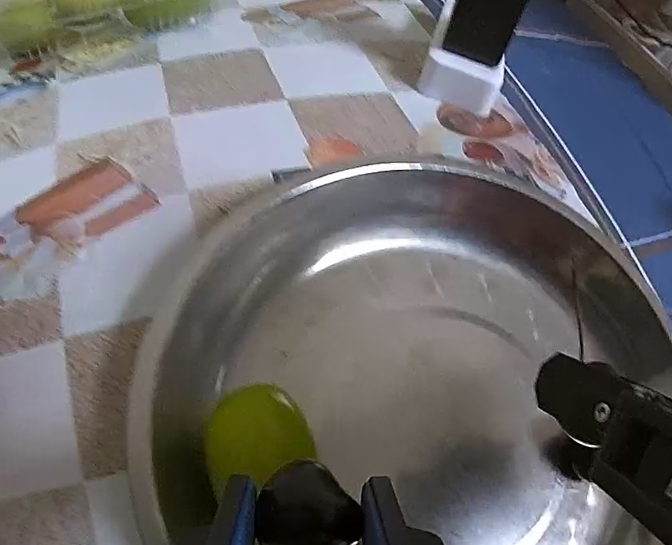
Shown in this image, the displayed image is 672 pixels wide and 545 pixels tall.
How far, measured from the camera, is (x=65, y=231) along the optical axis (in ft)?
0.686

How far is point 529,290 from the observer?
8.90 inches

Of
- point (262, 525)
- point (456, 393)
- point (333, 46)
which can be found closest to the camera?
point (262, 525)

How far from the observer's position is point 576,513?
174 mm

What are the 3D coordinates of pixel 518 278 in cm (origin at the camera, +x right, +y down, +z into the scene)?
(8.8, 0.0, 22.8)

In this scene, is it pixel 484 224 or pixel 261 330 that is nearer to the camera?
pixel 261 330

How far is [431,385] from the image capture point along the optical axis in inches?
7.71

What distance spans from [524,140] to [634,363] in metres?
0.158

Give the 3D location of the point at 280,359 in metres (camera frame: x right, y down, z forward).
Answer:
(-0.022, 0.034, 0.191)

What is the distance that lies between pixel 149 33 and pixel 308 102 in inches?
5.45

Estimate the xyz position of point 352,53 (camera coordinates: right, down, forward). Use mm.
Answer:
(13, -152, 314)

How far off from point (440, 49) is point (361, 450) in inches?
9.54

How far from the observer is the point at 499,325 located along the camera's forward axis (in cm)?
21.5

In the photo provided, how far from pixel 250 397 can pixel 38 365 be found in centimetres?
9.9

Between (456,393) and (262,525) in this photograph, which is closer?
(262,525)

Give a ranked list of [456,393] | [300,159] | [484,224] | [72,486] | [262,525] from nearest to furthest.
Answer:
[262,525] < [72,486] < [456,393] < [484,224] < [300,159]

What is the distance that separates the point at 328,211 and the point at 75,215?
12.2 cm

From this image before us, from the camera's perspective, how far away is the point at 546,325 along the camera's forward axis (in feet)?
0.717

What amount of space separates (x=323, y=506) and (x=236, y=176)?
173 millimetres

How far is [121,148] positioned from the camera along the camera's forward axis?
0.240 meters

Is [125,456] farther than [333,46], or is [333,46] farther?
[333,46]

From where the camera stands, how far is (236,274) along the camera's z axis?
0.607 feet

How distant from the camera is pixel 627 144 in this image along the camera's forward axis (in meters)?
0.322
